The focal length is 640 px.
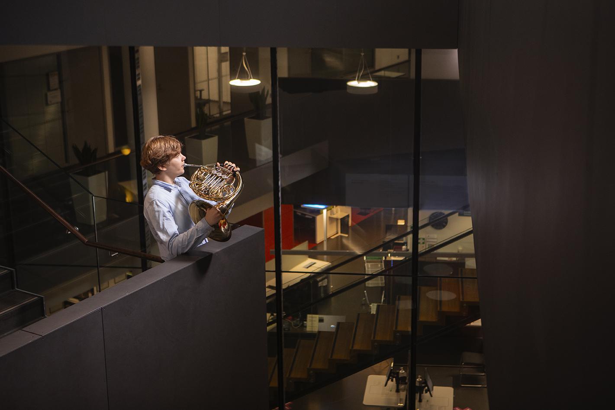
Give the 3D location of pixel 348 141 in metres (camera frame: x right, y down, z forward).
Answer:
(0.39, -0.61, 6.18)

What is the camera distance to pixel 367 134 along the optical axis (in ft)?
20.0

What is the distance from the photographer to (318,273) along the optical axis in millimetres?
6586

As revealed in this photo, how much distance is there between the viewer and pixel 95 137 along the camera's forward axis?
6.48 m

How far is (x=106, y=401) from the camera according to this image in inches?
101

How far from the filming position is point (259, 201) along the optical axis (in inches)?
253

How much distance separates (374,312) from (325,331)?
0.56m

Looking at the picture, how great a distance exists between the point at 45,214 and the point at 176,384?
3625mm

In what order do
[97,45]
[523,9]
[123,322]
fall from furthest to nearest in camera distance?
[97,45] > [123,322] > [523,9]

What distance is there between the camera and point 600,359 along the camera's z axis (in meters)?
0.62

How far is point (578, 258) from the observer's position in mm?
710

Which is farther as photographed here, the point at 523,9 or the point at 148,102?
the point at 148,102

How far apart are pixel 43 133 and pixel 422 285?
13.4 ft

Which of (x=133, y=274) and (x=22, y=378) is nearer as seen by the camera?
(x=22, y=378)

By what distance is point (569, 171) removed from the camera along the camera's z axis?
781 mm

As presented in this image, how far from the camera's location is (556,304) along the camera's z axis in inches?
33.6

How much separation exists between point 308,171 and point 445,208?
4.50 feet

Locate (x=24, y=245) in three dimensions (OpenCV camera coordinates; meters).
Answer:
(-2.64, 0.38, 5.98)

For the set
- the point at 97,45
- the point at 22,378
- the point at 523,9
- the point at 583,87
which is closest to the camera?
the point at 583,87

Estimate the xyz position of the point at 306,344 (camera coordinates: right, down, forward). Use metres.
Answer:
(-0.01, 1.48, 6.78)

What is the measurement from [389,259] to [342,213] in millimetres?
680

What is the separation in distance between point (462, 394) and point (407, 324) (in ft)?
3.02

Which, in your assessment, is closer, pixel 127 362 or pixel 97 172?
pixel 127 362
